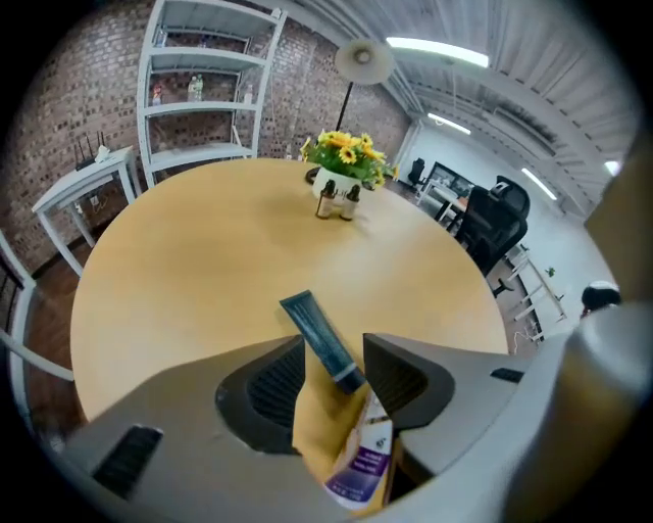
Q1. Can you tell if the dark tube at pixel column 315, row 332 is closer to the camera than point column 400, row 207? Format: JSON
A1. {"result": true}

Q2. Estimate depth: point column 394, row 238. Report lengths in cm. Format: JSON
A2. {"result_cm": 35.4}

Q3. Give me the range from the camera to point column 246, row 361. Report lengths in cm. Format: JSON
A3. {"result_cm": 5.8}

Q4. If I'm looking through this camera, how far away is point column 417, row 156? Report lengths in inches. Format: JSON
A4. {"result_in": 171.5}

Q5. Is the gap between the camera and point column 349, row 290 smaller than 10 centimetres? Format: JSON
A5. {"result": false}

